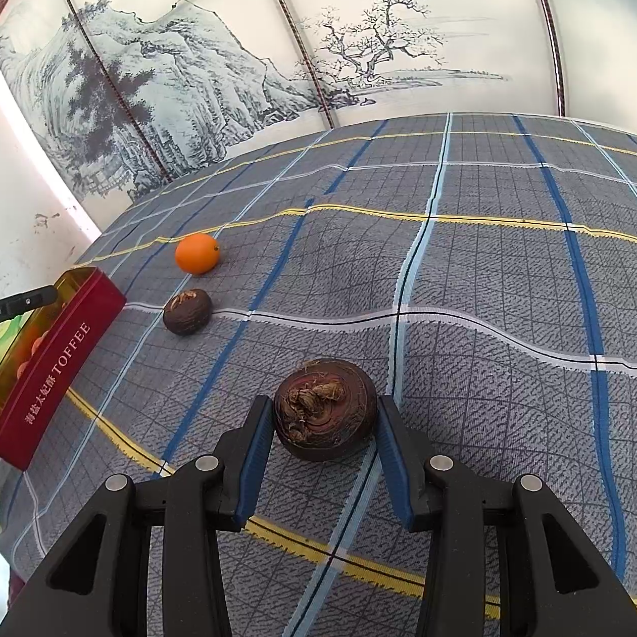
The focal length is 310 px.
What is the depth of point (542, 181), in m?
0.201
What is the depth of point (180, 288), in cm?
26.2
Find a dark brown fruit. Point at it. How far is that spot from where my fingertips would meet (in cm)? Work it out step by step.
Where the fingertips would meet: at (324, 408), depth: about 12.9 cm
Dark brown fruit: at (325, 403), depth: about 11.0 cm
Ahead = object depth - fingertip depth = 11.0 - 12.9 = -1.9 cm
Right of the fingertips: about 0.0 cm
Down from the fingertips: about -0.7 cm
Total distance = sqrt(ahead^2 + right^2 + down^2) = sqrt((-1.9)^2 + 0.0^2 + (-0.7)^2) = 2.0 cm
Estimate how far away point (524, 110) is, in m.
0.396
